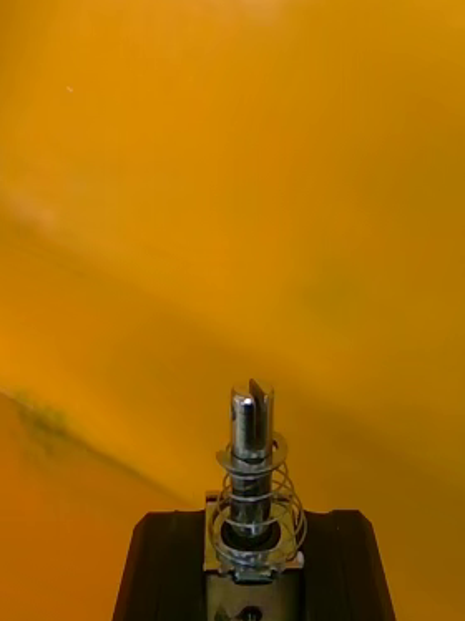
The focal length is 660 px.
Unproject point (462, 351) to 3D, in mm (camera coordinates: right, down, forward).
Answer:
(59, 10, 168)

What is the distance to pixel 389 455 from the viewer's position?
186 mm

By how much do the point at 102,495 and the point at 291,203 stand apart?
0.100m

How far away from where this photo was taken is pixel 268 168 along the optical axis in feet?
0.507

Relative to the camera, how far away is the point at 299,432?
0.188 m

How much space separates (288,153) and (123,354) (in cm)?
7.3

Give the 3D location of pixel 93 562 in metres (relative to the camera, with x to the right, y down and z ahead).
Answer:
(-0.036, 0.064, 0.179)

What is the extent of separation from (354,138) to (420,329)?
5.3cm

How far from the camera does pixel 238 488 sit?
0.315 ft

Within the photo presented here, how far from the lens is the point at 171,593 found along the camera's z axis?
0.089m

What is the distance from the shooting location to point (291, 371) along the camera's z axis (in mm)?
179

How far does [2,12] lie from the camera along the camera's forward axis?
14.7cm

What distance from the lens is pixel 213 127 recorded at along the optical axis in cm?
15.2

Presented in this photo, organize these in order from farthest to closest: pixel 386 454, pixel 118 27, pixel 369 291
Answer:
1. pixel 386 454
2. pixel 369 291
3. pixel 118 27

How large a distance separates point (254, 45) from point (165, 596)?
111 millimetres

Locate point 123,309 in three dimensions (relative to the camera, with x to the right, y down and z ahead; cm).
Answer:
(-2.9, -0.1, 17.9)

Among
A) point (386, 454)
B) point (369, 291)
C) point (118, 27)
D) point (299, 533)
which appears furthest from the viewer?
point (386, 454)

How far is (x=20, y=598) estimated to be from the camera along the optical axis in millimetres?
162

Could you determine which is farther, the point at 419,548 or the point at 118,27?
the point at 419,548

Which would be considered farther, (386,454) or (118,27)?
(386,454)

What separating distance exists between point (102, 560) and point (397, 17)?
153 millimetres

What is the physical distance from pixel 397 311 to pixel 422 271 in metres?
0.012

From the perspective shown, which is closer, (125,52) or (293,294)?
(125,52)
